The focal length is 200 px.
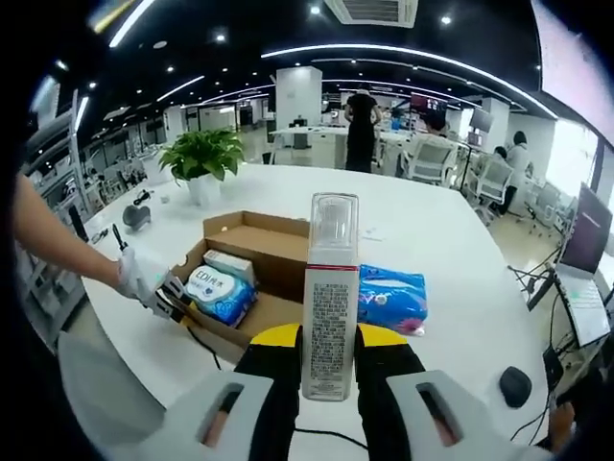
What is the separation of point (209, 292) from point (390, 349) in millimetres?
325

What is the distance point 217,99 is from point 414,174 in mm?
6253

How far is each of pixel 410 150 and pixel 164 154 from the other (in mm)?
2329

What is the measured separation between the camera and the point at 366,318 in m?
0.318

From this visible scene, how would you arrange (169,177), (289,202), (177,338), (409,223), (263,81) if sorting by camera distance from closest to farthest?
(177,338)
(409,223)
(289,202)
(169,177)
(263,81)

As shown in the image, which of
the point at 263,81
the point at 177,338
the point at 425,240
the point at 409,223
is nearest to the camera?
the point at 177,338

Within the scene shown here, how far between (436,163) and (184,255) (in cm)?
255.3

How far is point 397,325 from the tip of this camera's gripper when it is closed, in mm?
237

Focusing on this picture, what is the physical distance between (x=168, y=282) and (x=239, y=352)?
0.168 metres

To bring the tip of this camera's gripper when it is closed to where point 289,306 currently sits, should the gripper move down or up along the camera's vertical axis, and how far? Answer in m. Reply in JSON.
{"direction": "down", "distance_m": 0.081}

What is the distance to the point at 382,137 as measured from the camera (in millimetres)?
2781

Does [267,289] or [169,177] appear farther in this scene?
[169,177]

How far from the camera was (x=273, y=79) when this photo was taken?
4576mm

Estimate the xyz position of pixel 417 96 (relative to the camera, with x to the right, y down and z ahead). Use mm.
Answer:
(1543, -2254, 2469)

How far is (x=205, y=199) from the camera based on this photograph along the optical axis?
0.717 metres

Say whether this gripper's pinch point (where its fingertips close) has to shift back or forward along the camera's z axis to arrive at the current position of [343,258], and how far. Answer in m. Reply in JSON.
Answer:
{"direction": "back", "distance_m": 0.030}

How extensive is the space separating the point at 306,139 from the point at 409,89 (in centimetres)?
380.4

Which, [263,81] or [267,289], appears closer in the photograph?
[267,289]

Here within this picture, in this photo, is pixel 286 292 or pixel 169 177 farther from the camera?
pixel 169 177

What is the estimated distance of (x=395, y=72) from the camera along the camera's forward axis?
4.150m

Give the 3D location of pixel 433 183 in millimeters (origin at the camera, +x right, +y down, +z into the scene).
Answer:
(1367, -630, 2200)

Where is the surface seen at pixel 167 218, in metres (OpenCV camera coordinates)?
(-0.635, -0.066, 0.644)

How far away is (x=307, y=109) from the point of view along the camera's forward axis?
4.875 metres

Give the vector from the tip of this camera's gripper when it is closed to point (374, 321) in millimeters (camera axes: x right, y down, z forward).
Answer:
(77, 93, 189)

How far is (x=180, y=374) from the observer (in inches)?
8.46

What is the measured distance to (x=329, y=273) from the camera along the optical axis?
0.097 metres

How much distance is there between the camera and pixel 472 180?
2.259m
